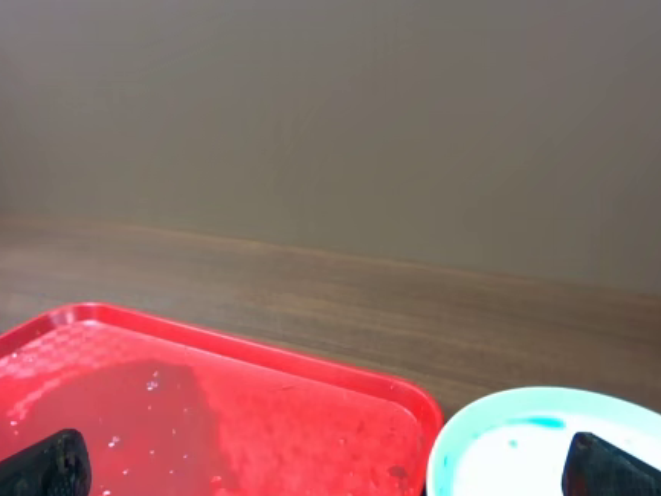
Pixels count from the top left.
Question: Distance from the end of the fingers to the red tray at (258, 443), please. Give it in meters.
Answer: ~0.270 m.

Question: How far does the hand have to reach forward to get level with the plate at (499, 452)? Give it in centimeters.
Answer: ~17.7 cm.

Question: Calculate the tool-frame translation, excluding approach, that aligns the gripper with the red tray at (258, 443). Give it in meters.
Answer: 0.049 m to the left; 0.181 m down.

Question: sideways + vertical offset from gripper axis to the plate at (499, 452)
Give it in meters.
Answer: 0.114 m to the right; 0.173 m down.

